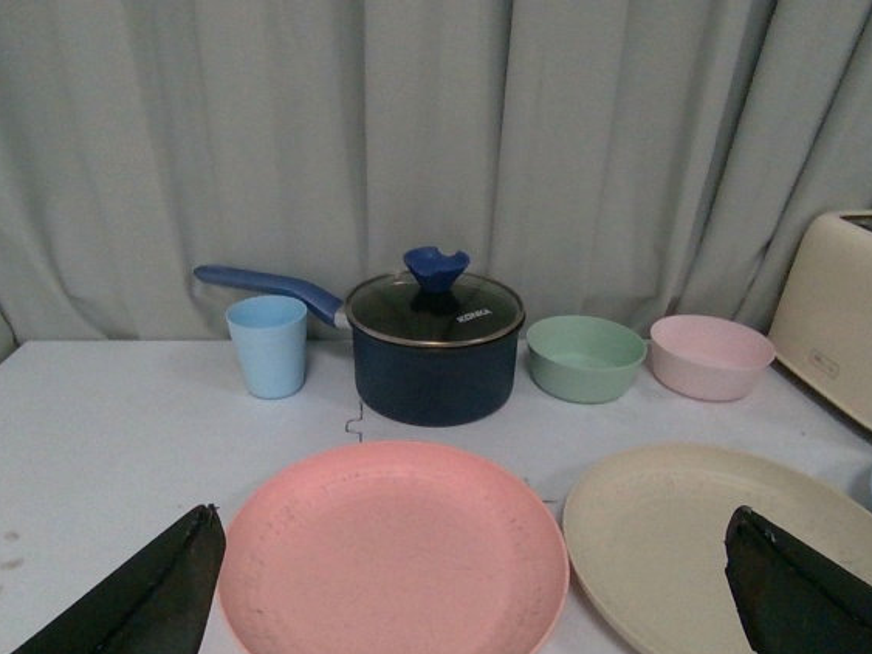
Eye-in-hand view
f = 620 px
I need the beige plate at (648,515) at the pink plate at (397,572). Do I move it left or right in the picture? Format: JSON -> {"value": "left"}
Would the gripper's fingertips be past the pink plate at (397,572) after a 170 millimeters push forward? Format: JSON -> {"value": false}
